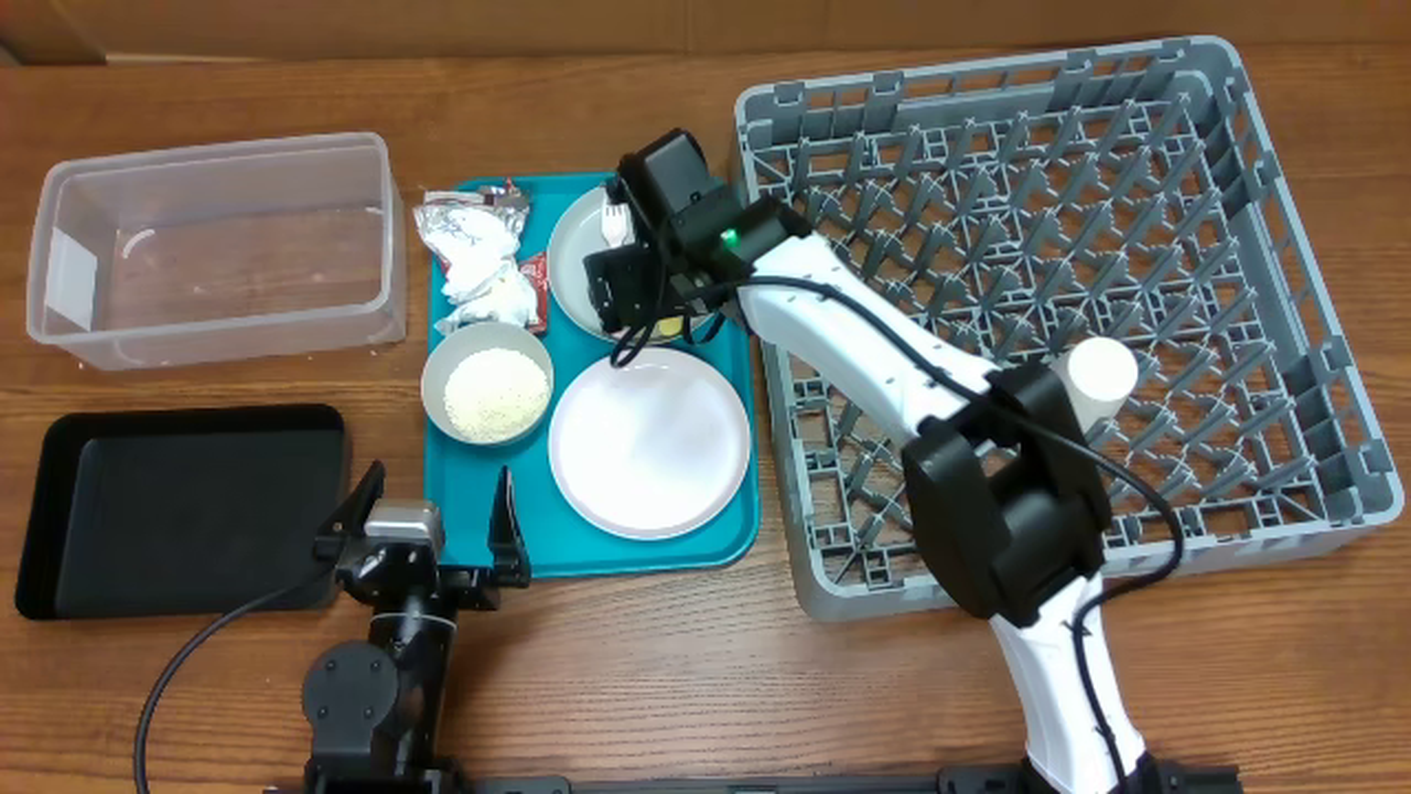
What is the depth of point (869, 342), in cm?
57.1
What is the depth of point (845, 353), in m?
0.577
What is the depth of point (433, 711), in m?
0.671
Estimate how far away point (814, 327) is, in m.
0.596
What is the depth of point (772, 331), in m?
0.646
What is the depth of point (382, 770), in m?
0.604
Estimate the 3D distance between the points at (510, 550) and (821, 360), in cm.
25.5
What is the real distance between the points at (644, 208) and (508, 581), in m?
0.289
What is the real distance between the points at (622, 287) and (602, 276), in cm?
2.5
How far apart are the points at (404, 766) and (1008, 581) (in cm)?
37.8
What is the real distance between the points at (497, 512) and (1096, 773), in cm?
43.8
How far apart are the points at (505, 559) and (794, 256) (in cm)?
29.4
